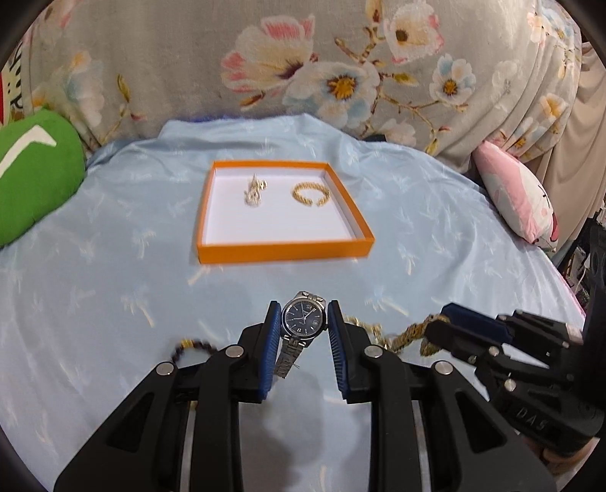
Prompt: Tell me the distance from the camera to point (x=287, y=48). Report lengths in cm. Just the number.
Response: 33.5

Prompt: Tell me the distance from the camera to point (x=348, y=232). Report lengths in cm. Just the number.
Response: 32.7

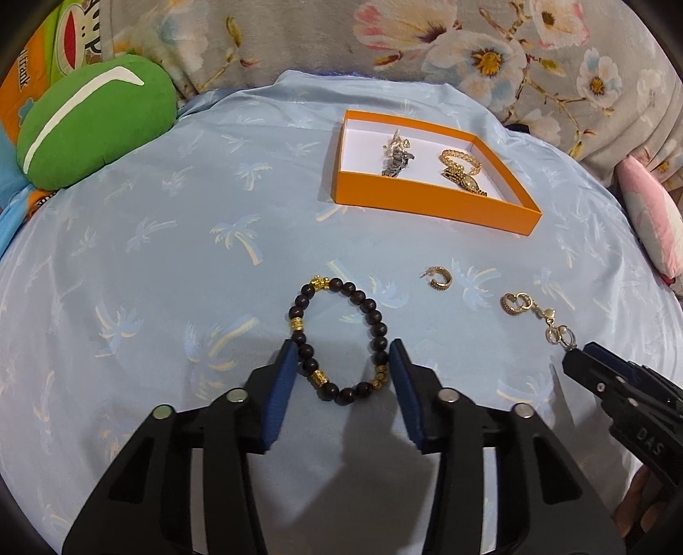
Prompt: Tell me the distance from the camera to point (x=456, y=201). Report lengths in cm. Just the number.
Response: 20.5

Prompt: Tell me the distance from the camera to point (x=423, y=427). Report lengths in cm. Just the number.
Response: 6.5

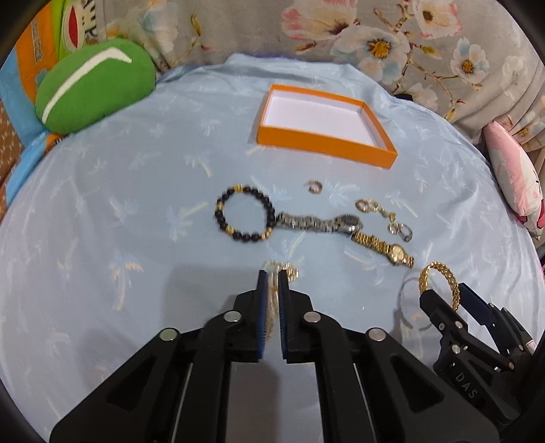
Prompt: Tell me the distance from the camera to point (x=379, y=238). Report lengths in cm. Just the number.
Response: 20.3

Prompt: Tell me the distance from the camera to point (x=416, y=70). Report lengths in cm. Just the number.
Response: 37.7

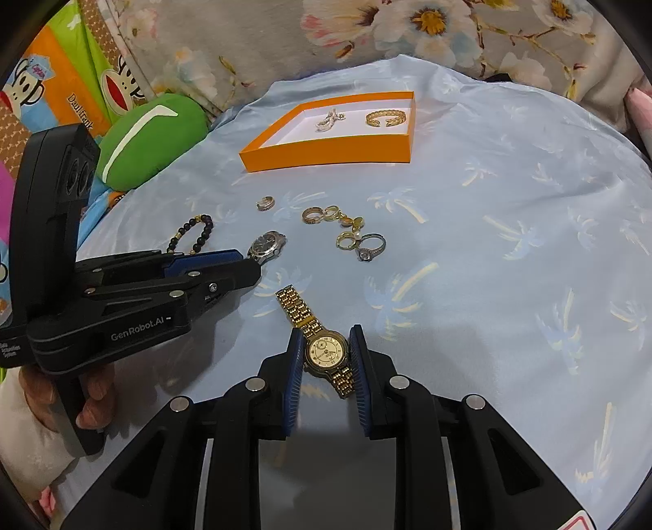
Prompt: Tell me the distance from the camera to point (x=181, y=337). Report lengths in cm. Just the number.
Response: 15.6

Prompt: Tell me the distance from the camera to point (x=337, y=457). Report lengths in cm. Just the number.
Response: 9.1

